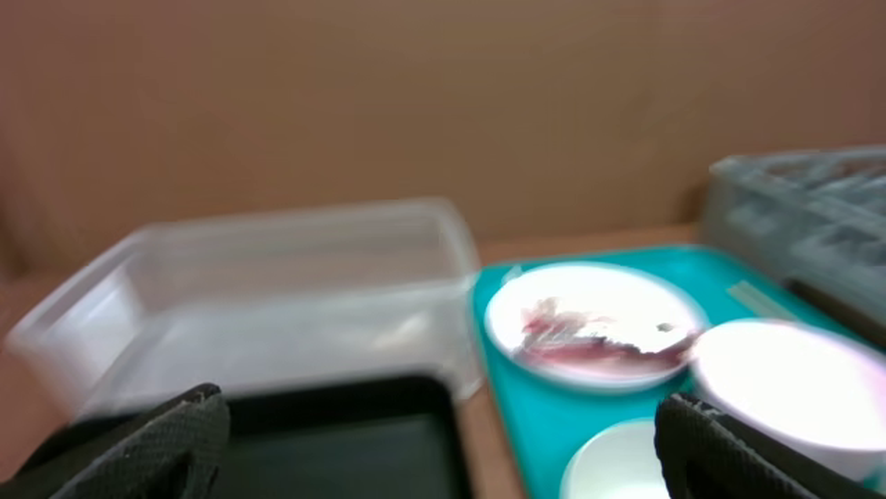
Looking down the gripper's axis, the fingertips are behind the white plate at (613, 470) by 11 centimetres.
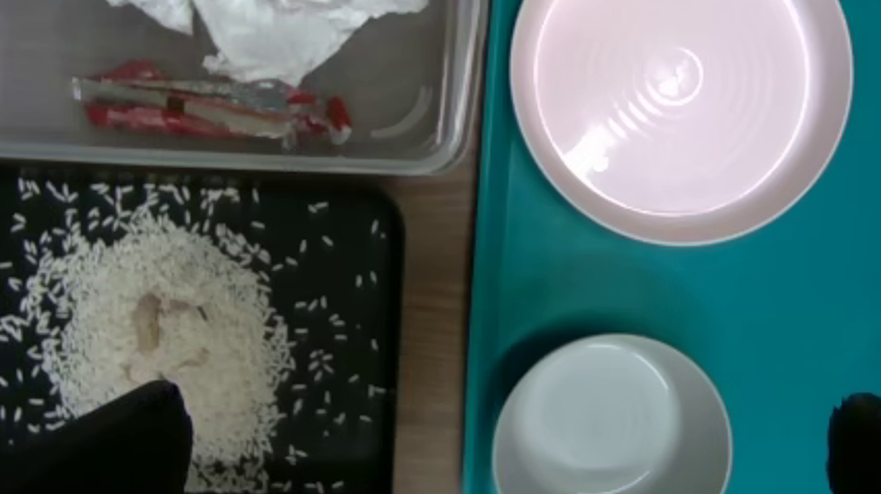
Looking down the gripper's axis, the fingertips are behind the white bowl at (615, 426) by 21 centimetres.
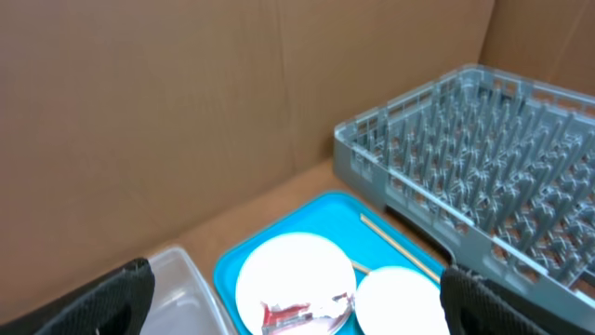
Looking down the gripper's axis, the fingertips are behind the white plate at (296, 271) by 31 centimetres.
